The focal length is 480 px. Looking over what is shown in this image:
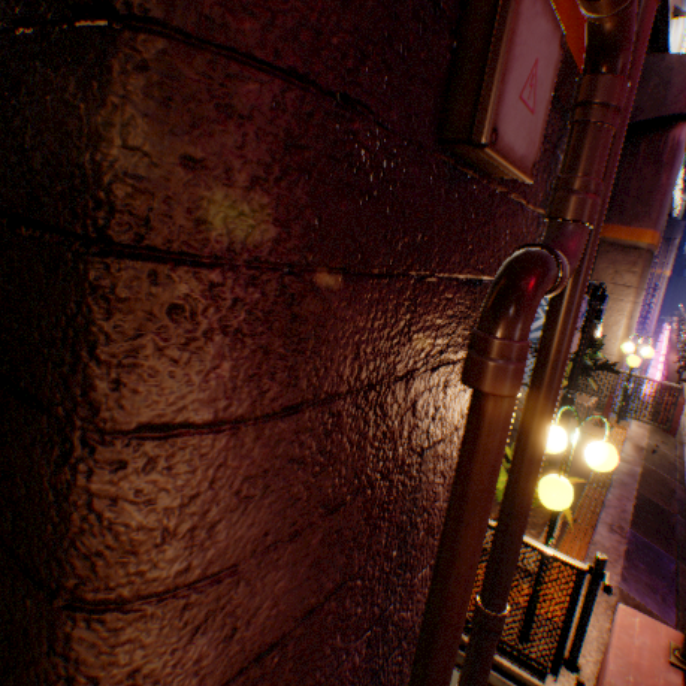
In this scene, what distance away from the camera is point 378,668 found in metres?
2.46

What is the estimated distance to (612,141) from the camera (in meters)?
2.49

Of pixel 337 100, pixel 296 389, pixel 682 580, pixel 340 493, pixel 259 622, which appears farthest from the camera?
pixel 682 580

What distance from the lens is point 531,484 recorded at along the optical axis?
298 centimetres

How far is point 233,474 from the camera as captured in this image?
123 cm

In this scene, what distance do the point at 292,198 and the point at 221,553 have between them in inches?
35.6

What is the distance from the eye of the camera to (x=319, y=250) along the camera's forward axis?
1225mm

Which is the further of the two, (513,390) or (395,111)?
(513,390)

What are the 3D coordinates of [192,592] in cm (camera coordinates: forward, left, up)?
(125, 36, -61)

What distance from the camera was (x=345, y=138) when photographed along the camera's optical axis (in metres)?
1.19

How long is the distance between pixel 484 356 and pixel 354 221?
89 cm

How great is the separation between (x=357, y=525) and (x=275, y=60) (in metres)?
1.54

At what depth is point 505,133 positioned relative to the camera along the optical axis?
155 centimetres

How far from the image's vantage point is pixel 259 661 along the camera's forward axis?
1.53m

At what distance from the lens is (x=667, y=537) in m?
6.96

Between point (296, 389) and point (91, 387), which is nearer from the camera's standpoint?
point (91, 387)

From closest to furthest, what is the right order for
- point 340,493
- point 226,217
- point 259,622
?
point 226,217 < point 259,622 < point 340,493

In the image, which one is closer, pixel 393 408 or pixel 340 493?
pixel 340 493

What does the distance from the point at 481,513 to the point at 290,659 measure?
91 cm

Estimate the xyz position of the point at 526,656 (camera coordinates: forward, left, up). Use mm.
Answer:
(4354, -1669, -2814)

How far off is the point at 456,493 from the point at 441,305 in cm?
82

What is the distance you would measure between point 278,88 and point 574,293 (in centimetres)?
227

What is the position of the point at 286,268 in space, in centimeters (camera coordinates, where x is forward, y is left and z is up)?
(116, 13, 18)
